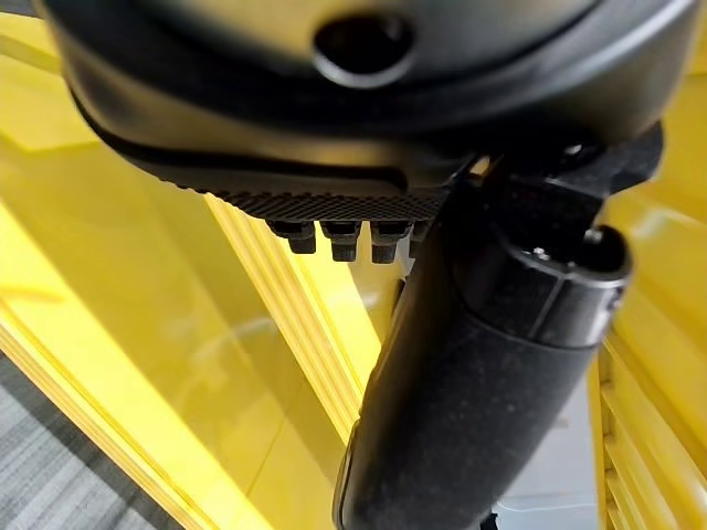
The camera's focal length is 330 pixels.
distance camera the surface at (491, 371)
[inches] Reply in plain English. The distance from the camera to the surface at (491, 371) is 2.5 in.
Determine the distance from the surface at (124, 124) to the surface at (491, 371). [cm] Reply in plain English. As the crow flies, the surface at (124, 124) to the surface at (491, 371) is 7.6 cm.
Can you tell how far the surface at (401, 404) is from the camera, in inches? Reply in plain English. In camera coordinates, the surface at (401, 404) has a depth of 2.9 in.
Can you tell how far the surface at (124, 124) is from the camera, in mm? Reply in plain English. The distance between the lens and the surface at (124, 124) is 54 mm.
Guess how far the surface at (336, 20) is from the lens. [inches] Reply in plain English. From the viewpoint of this photo, the surface at (336, 20) is 1.6 in away.
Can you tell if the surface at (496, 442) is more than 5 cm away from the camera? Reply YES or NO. YES
